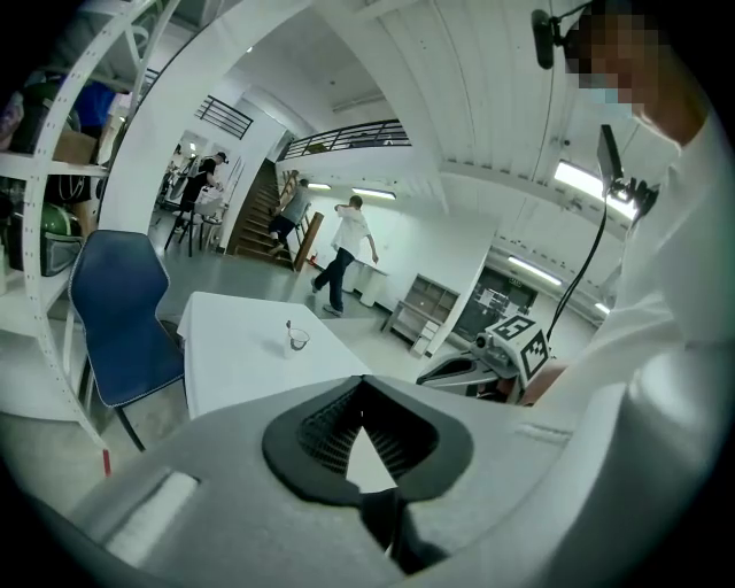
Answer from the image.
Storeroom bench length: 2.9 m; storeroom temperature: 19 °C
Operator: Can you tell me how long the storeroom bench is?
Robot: The storeroom bench is 2.9 m long.
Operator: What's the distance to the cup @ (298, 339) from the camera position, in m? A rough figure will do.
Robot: 0.6m
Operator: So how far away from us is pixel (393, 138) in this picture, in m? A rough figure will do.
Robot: 2.6m
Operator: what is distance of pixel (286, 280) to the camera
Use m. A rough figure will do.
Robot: 2.8m
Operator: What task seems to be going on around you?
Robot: Someone seems to be using hand-held grippers at a white table, perhaps to handle the cup on it.
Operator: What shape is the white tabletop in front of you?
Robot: The white tabletop is rectangular.
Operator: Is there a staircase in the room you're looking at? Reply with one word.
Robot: Yes
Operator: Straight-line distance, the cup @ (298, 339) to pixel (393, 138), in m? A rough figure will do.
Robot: 3.8m
